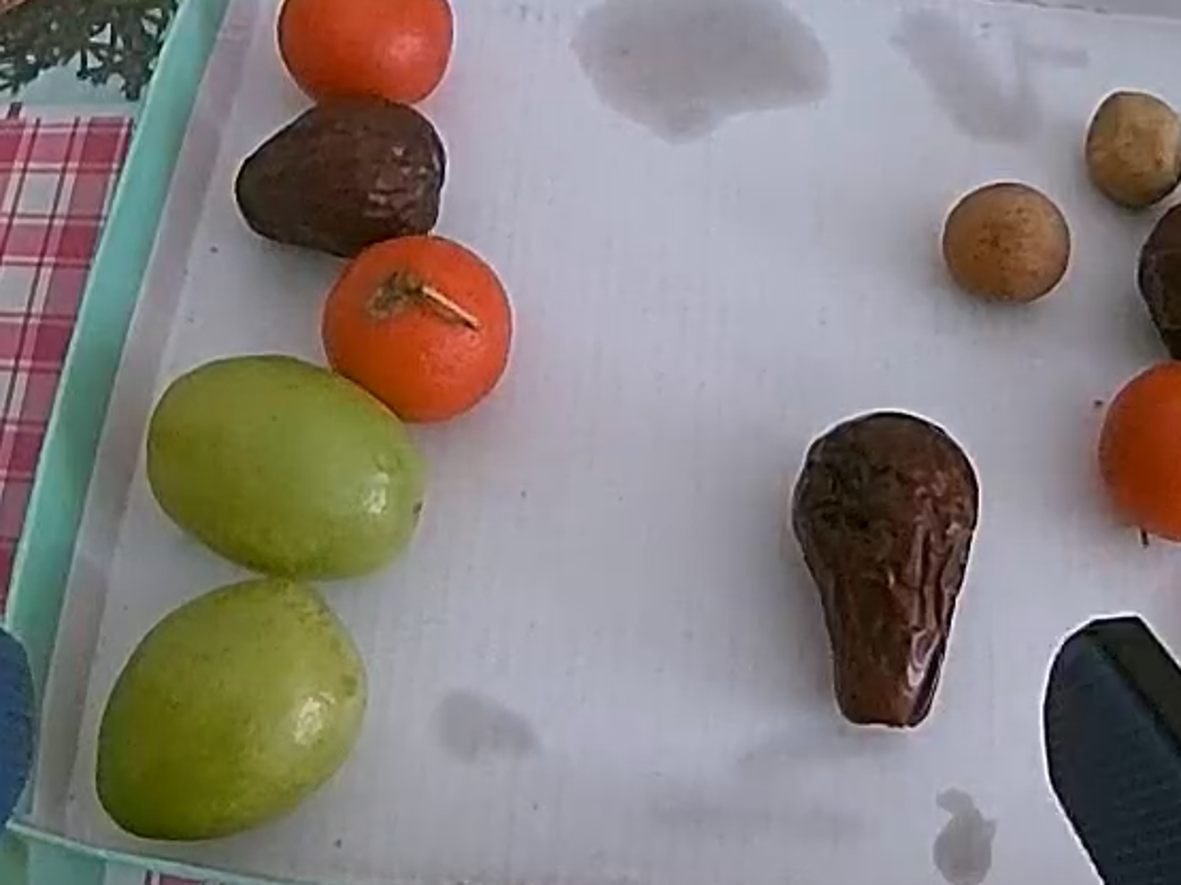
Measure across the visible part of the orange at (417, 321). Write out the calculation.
Actual size ≈ 3.5 cm
Edges: (344, 270), (499, 379)
Apparent size = sqrt((499 - 344)^2 + (379 - 270)^2) = 189 px
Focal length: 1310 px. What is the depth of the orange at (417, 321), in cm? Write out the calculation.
Distance = focal length * actual size / apparent size = 1310 * 3.5 / 189 = 24.3 cm
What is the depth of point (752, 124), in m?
0.295
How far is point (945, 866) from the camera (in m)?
0.210
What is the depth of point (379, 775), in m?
0.223
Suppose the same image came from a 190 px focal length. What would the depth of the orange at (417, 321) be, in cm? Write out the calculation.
Distance = focal length * actual size / apparent size = 190 * 3.5 / 189 = 3.5 cm
